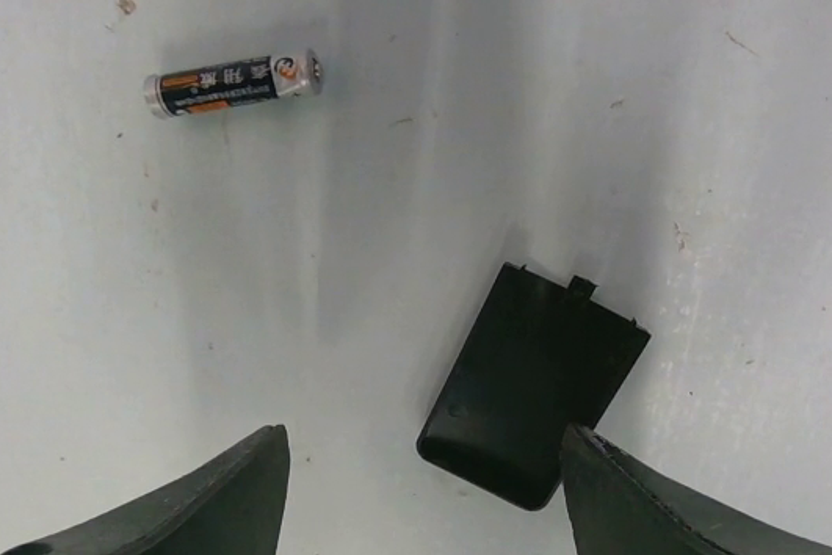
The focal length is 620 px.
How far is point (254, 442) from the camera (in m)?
0.130
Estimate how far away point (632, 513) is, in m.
0.099
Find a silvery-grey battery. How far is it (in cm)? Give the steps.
Pixel: (253, 80)
Edge pixels: (145, 98), (321, 70)
Apparent size = sqrt((321 - 145)**2 + (98 - 70)**2) = 178 px
Real size ~ 4.4 cm
Depth = focal length * real size / apparent size = 620 * 4.4 / 178 = 15.3 cm
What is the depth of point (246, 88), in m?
0.142
